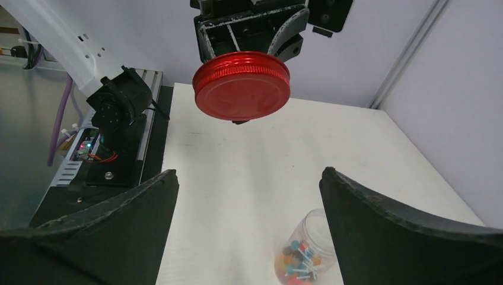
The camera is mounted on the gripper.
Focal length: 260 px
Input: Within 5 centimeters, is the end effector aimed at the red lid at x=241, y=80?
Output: yes
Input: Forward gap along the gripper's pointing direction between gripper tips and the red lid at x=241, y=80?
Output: about 39 millimeters
